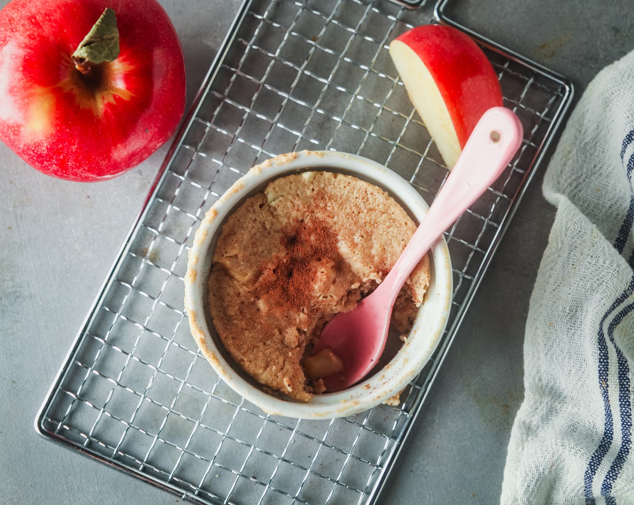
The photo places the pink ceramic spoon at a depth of 0.262 metres.
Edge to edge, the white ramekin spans 0.094 metres.
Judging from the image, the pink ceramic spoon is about 0.114 metres long.
